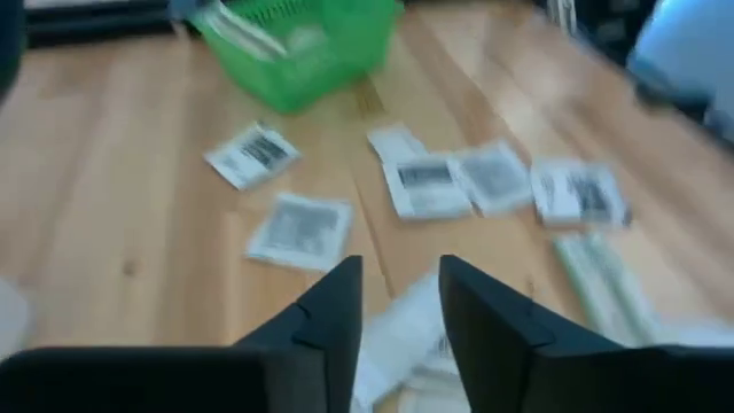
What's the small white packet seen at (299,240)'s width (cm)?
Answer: About 5.6 centimeters.
